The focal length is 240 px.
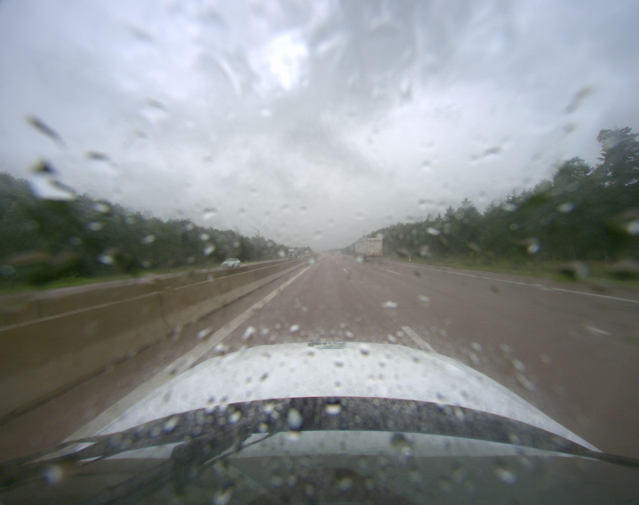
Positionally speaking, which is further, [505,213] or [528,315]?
[505,213]

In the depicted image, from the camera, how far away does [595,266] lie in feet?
58.7

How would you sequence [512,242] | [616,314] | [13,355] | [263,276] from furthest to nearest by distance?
[512,242] → [263,276] → [616,314] → [13,355]

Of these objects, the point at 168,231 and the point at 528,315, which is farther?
the point at 168,231

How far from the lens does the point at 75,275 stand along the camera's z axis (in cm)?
3945

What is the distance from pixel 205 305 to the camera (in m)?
5.99

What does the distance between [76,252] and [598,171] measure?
6967 centimetres

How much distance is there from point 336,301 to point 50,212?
56013 millimetres

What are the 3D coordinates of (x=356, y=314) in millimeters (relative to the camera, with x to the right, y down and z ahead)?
(801, 1518, 5841)

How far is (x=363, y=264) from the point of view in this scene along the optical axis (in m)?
37.3

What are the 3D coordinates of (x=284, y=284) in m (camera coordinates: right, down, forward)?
(-1.91, 1.61, 11.50)

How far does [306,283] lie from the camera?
39.2 feet

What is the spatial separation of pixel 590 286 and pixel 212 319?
13.9 metres

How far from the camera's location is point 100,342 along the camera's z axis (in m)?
3.29

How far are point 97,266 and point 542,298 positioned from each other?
5931 centimetres

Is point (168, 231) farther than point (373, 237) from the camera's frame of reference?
Yes

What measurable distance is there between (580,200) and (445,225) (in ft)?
88.1

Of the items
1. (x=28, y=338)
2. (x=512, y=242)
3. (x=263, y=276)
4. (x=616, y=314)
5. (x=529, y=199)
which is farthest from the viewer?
(x=512, y=242)

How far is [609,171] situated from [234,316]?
33909mm

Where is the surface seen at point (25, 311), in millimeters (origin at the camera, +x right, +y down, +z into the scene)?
(-5400, 1086, 4329)

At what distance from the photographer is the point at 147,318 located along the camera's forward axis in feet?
13.8

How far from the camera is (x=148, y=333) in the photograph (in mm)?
4127

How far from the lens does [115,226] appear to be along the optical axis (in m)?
46.9
